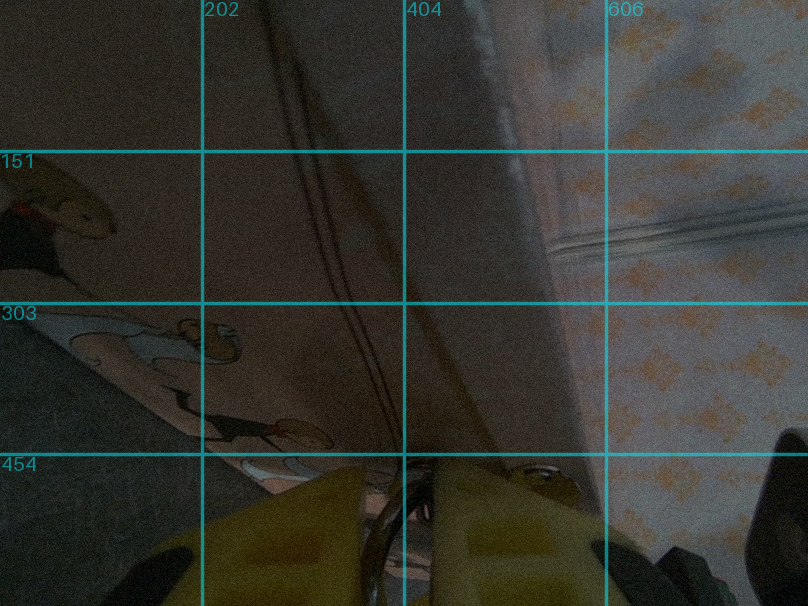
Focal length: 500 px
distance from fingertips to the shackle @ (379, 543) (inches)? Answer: 0.6
